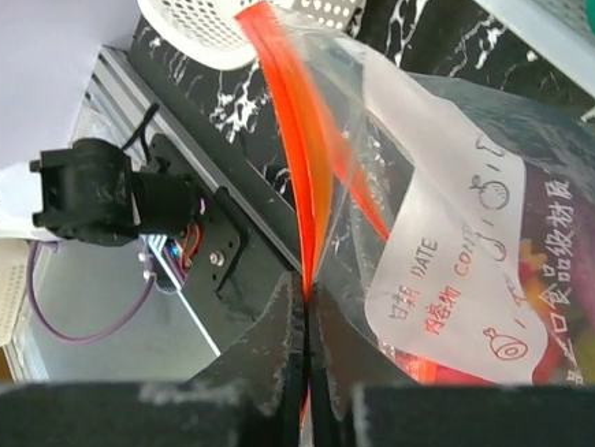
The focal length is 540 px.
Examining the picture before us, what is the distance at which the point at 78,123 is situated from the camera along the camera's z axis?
777 mm

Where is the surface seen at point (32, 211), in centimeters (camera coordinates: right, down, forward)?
(-21.7, -1.0, 44.3)

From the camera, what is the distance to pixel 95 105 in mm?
739

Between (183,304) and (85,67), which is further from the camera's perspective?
(85,67)

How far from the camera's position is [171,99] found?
0.612 meters

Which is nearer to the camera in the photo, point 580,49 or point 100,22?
point 580,49

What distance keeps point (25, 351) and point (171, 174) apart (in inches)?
21.28

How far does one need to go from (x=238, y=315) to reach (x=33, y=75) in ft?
1.474

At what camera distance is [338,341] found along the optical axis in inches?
3.86

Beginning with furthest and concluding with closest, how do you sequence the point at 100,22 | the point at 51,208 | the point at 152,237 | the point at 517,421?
the point at 100,22, the point at 152,237, the point at 51,208, the point at 517,421

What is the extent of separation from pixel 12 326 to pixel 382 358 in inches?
38.32

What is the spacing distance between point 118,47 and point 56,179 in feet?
1.179

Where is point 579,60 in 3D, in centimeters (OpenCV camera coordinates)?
(11.0, -6.4, 20.4)

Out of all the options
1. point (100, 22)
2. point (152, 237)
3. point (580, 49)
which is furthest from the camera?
point (100, 22)

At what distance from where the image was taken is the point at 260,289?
483 mm

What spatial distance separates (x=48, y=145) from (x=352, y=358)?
0.795 m

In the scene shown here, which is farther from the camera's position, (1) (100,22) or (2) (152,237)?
(1) (100,22)

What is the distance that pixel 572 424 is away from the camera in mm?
32

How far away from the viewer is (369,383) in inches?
3.10

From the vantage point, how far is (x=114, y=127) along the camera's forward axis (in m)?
0.697

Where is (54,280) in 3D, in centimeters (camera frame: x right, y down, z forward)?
(-36.5, 8.6, 81.2)

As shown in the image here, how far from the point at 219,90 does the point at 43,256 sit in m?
0.466

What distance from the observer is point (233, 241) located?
0.503 m
